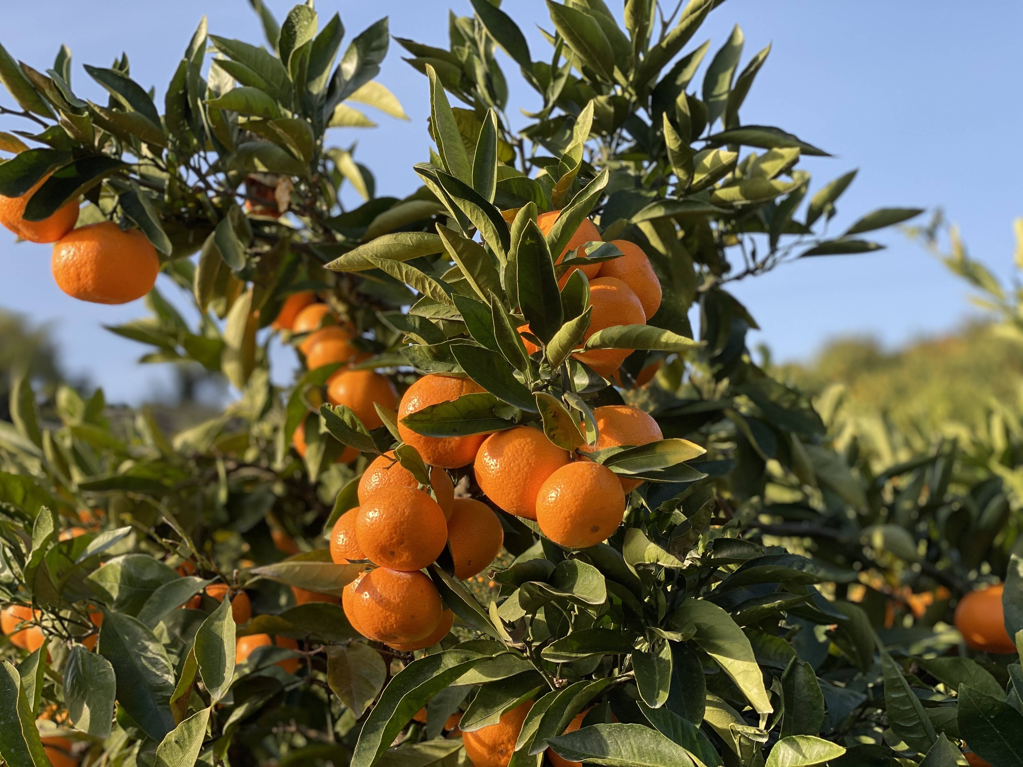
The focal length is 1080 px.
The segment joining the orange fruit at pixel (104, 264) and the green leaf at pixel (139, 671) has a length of 22.8 centimetres.
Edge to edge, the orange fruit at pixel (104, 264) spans 6.2 centimetres.
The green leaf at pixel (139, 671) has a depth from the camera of 57.2 centimetres.
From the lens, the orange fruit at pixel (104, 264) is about 61.8 centimetres away.
